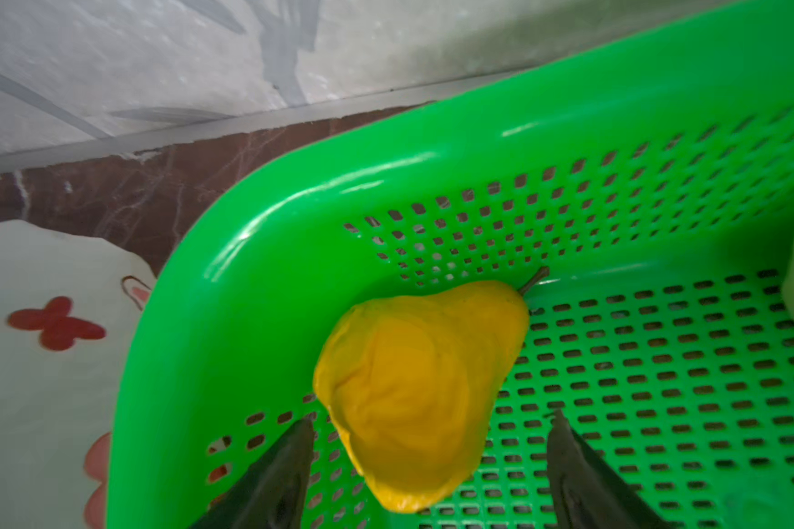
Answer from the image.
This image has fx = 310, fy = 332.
Question: For the fingers to point straight at the orange-yellow pear, how much horizontal and vertical travel is needed? I need it in m. Count right and down as positive.
Answer: (-0.004, -0.021)

